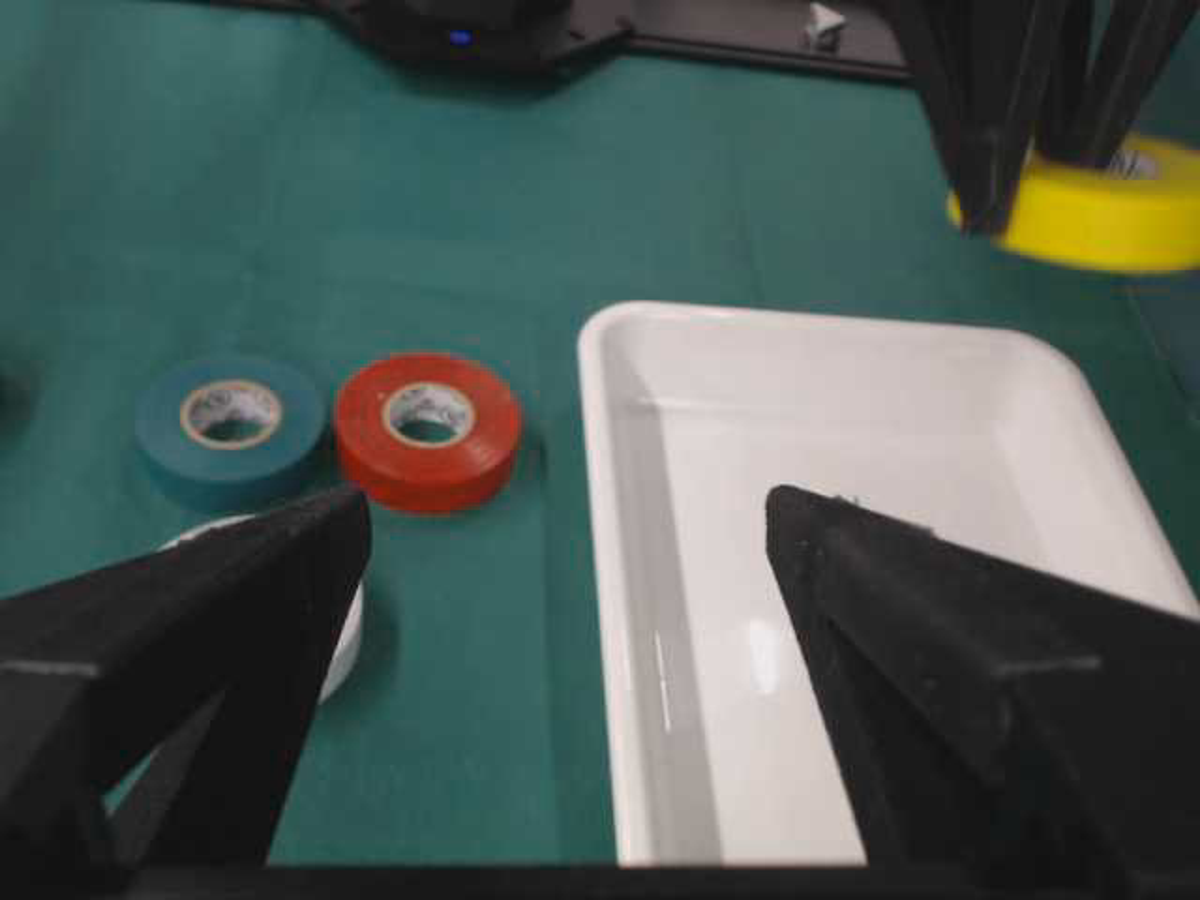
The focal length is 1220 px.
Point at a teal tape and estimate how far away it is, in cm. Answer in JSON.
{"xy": [231, 426], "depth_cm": 47.2}
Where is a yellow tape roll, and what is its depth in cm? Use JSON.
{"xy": [1077, 216], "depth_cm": 28.3}
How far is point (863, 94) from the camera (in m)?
0.75
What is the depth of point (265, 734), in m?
0.12
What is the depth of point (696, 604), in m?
0.45
